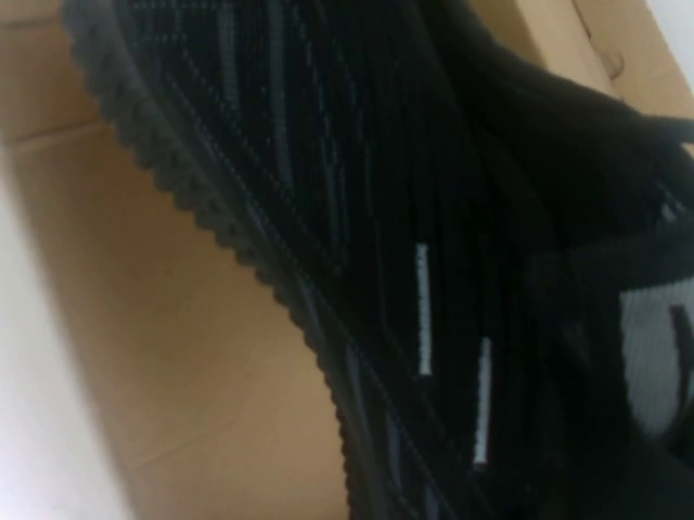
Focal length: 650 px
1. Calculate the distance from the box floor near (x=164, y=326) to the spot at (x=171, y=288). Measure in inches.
approx. 0.7 inches
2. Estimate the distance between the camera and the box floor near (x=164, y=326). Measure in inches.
approx. 12.4 inches
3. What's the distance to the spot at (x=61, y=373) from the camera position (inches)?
approx. 11.8 inches
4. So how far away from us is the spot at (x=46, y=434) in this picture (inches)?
approx. 11.4 inches
